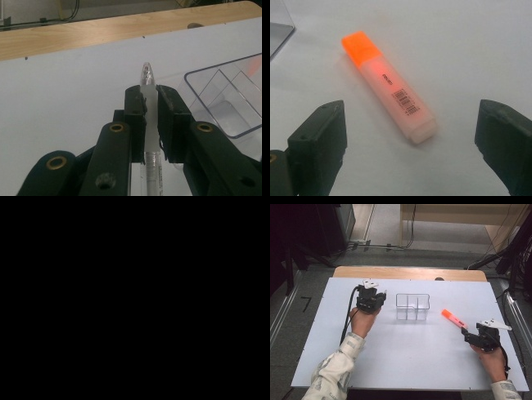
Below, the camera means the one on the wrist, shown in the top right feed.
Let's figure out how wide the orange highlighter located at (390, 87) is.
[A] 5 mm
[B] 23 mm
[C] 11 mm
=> [B]
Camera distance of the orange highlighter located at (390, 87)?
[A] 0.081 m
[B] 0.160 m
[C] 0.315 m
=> [B]
